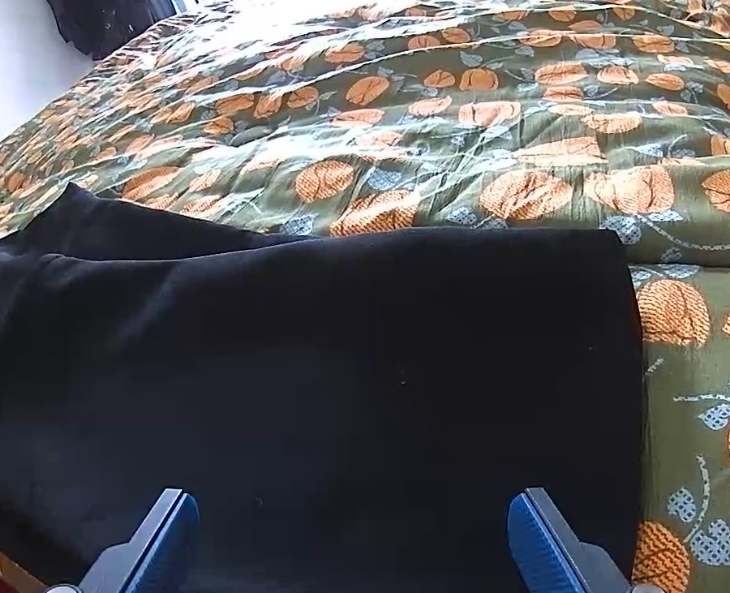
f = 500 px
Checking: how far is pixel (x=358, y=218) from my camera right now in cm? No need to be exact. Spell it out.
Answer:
Twenty-six centimetres
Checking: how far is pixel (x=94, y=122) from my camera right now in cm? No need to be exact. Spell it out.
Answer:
Sixty-four centimetres
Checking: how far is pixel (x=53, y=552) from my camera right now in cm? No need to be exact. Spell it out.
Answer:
Fourteen centimetres
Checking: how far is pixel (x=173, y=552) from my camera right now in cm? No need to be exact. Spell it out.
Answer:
Nine centimetres
